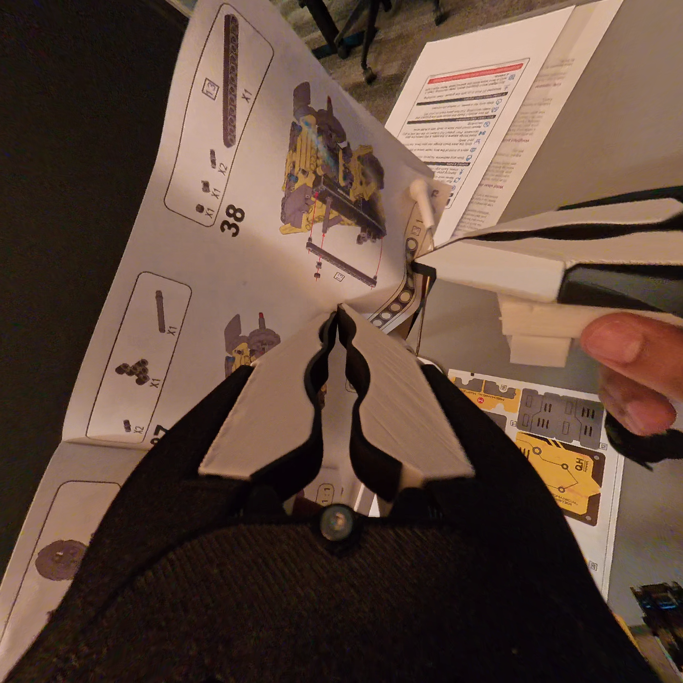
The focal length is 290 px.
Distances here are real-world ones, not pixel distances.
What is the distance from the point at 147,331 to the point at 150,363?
0.012 m

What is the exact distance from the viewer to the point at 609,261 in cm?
9.3

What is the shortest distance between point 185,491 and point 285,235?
0.101m

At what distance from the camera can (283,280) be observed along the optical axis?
0.417ft

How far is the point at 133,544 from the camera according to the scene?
0.172ft

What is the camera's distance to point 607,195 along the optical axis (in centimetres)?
24.4

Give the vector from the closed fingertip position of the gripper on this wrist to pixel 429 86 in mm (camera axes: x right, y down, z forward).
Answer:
(117, -325, 229)

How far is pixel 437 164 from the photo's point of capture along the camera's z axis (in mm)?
346

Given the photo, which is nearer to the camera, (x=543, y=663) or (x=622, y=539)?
(x=543, y=663)

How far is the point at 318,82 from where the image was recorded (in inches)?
4.80

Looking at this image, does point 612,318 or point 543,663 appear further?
point 612,318

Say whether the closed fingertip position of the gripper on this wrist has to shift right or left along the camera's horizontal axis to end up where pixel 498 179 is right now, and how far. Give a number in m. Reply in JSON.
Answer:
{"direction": "right", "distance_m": 0.164}

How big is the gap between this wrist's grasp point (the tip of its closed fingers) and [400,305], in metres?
0.032

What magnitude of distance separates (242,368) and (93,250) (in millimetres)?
63

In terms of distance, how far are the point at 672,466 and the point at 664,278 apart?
0.192m

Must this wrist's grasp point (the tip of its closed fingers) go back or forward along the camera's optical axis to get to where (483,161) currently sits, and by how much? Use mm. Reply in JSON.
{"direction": "forward", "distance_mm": 160}

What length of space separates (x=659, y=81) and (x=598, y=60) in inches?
2.43

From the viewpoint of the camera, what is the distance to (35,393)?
3.65 inches

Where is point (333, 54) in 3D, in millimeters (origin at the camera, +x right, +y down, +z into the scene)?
(-49, -1833, 1831)

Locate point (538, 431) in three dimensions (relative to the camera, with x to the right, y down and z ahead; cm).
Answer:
(16.0, 7.3, 23.3)

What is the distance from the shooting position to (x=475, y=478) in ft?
0.209

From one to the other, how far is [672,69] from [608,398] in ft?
1.030

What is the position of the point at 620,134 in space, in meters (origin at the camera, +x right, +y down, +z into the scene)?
(0.241, -0.179, 0.248)

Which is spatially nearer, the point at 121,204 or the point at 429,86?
the point at 121,204

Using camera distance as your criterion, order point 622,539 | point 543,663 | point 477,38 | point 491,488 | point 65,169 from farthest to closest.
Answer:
point 477,38 > point 622,539 > point 65,169 > point 491,488 > point 543,663

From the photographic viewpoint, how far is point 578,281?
0.097 metres

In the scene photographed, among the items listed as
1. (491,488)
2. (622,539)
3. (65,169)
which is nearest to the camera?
(491,488)
